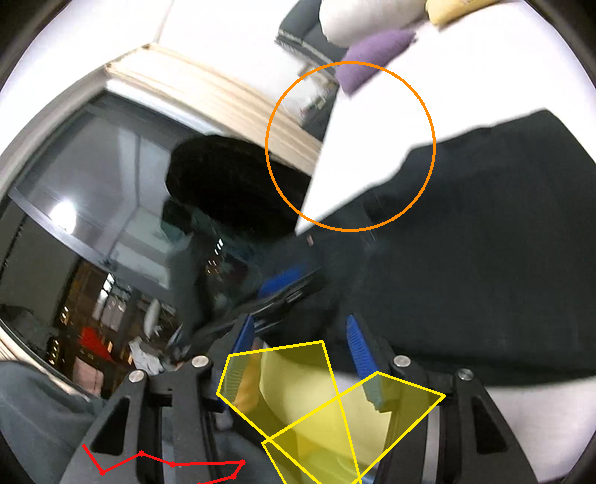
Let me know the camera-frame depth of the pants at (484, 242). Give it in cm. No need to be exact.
Depth: 14 cm.
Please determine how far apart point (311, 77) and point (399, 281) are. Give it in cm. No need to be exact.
Best guess: 201 cm.
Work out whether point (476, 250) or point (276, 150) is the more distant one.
It's point (276, 150).
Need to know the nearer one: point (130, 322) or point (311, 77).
point (311, 77)
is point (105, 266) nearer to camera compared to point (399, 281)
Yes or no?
No.
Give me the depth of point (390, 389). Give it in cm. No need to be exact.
7 cm from the camera.
